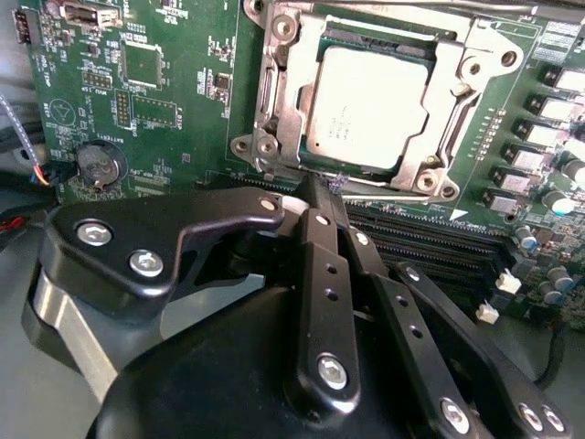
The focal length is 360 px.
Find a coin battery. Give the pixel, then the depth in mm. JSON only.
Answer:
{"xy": [99, 163], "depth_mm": 169}

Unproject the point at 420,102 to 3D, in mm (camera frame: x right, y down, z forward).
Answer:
(49, -43, 136)

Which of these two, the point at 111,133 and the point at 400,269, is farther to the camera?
the point at 111,133

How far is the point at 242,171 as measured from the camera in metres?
0.169

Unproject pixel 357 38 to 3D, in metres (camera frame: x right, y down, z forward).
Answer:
(0.024, -0.065, 0.131)

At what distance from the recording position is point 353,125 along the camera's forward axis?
0.143 meters

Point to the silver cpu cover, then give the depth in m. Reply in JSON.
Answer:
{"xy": [279, 82], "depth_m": 0.139}

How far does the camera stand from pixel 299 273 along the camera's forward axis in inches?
3.54

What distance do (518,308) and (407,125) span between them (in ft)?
0.406

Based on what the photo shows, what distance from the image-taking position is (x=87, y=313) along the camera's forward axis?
69 mm

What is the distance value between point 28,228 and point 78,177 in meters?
0.040

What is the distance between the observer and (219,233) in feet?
0.315

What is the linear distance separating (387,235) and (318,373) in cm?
12.1

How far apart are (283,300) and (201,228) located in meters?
0.027

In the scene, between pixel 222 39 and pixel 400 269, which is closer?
pixel 400 269

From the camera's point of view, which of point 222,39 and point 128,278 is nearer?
point 128,278

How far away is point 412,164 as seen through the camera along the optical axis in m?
0.148

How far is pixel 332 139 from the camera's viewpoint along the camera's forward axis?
0.480ft

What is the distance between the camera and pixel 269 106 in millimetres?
145
